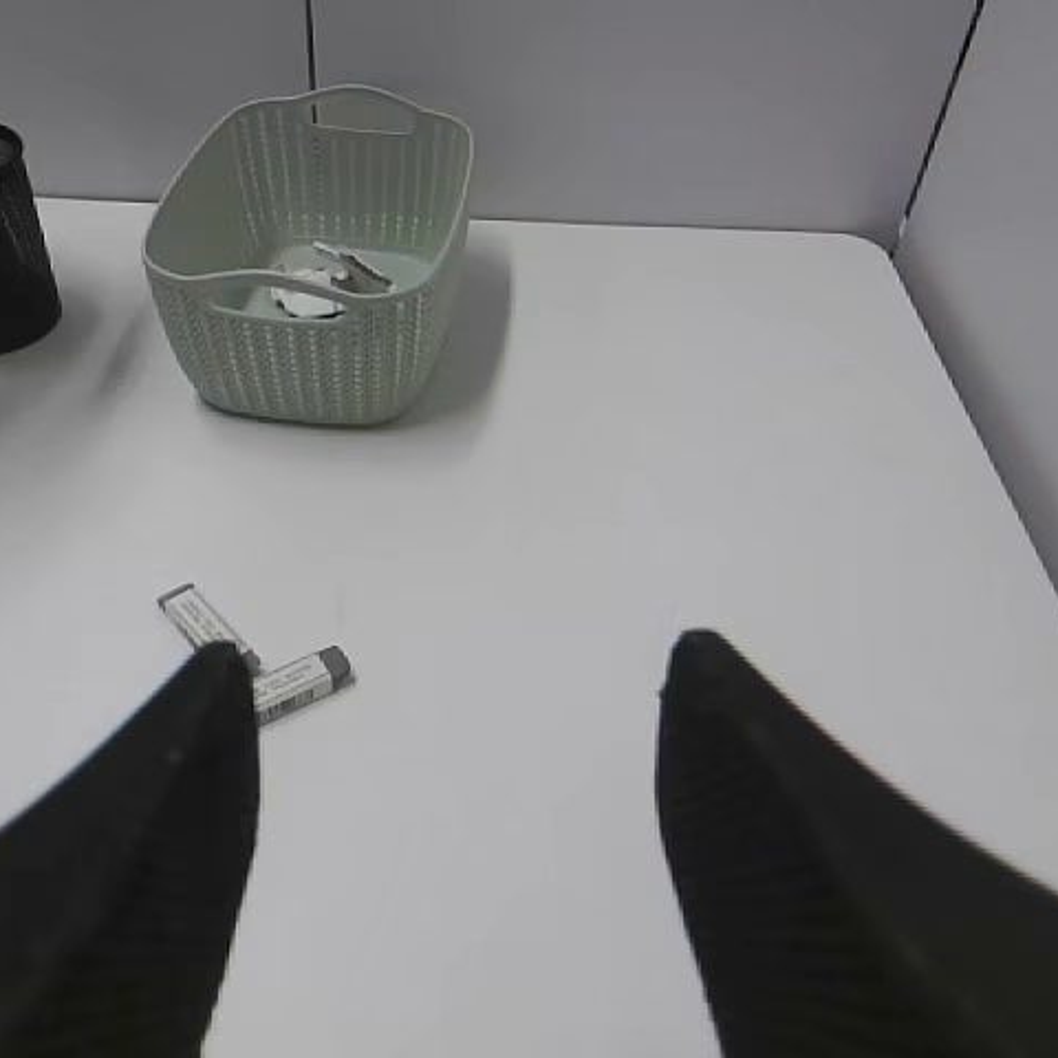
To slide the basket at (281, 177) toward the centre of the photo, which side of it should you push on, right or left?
Left

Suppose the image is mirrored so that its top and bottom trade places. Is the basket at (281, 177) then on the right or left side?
Left

